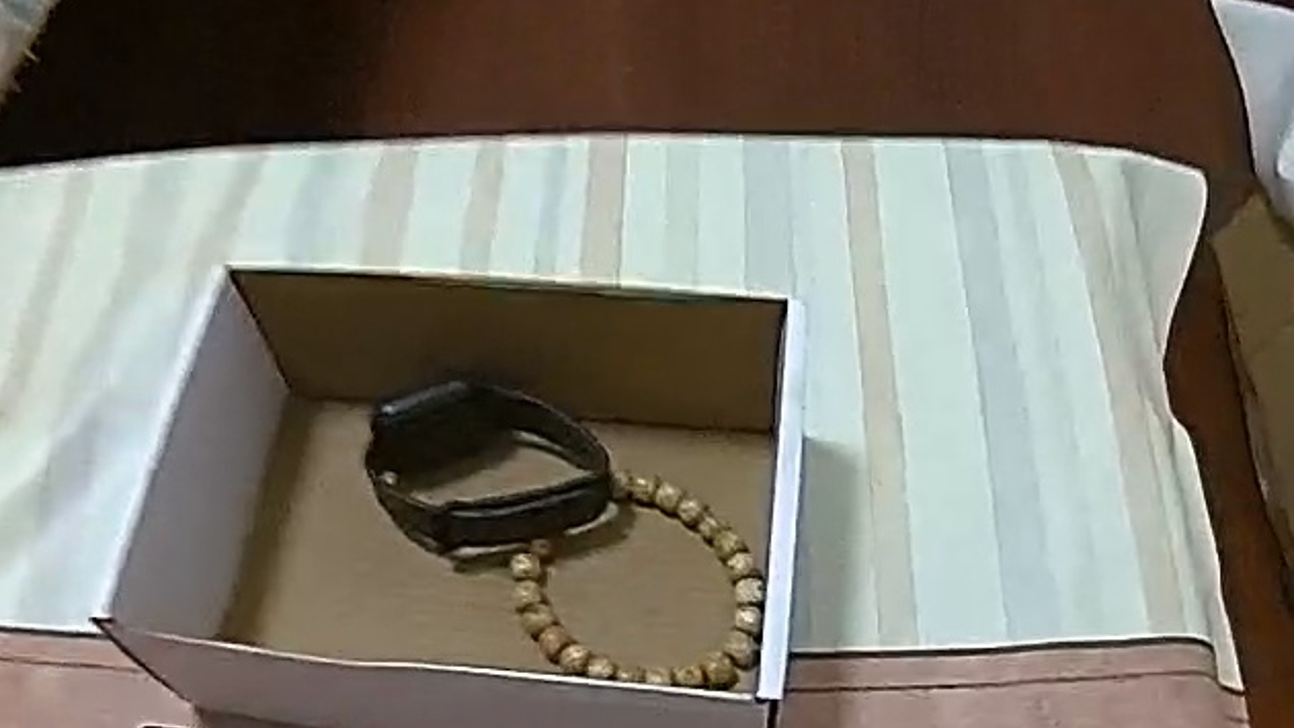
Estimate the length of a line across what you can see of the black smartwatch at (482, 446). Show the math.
Real size ≈ 5.6 cm
Edge pixels: (463, 379), (511, 548)
Size in pixels = sqrt((511 - 463)^2 + (548 - 379)^2) = 176 px
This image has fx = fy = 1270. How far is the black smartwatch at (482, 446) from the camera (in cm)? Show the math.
Depth = focal length * real size / size in pixels = 1270 * 5.6 / 176 = 40.4 cm
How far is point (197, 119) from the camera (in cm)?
113.1
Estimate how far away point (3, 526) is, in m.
0.388
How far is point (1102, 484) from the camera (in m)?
0.404
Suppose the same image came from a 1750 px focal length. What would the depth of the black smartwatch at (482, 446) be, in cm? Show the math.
Depth = focal length * real size / size in pixels = 1750 * 5.6 / 176 = 55.7 cm
